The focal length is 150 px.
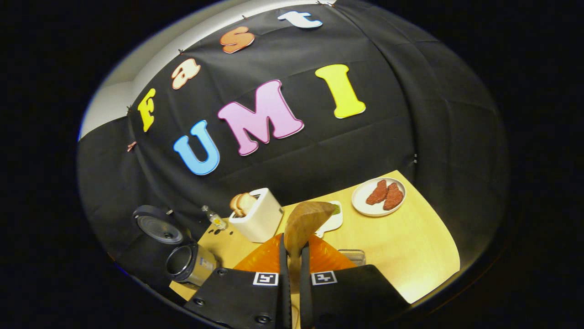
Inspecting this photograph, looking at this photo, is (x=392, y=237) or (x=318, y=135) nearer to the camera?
(x=392, y=237)

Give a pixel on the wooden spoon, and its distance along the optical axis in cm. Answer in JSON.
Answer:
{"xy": [305, 224], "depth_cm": 9.6}

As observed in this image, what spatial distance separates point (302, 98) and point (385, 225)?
663 mm

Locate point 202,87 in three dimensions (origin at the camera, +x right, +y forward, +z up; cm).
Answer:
(-50.3, 57.1, 50.7)

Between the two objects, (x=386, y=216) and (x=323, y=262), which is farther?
(x=386, y=216)

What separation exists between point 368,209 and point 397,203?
10.6cm

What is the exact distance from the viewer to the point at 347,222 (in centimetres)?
44.3

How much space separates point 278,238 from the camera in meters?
0.119

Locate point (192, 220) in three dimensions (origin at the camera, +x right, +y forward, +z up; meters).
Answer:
(-0.859, 0.954, -0.500)

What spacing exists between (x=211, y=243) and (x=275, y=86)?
38.08 inches

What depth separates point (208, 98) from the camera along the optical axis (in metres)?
0.600

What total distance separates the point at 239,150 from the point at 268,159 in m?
0.159

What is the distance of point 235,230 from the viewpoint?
2.148 feet

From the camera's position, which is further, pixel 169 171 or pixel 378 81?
pixel 169 171

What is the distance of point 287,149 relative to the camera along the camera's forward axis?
711 millimetres

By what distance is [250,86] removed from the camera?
583 millimetres

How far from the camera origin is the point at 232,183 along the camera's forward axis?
0.799 meters

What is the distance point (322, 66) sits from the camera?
528 millimetres
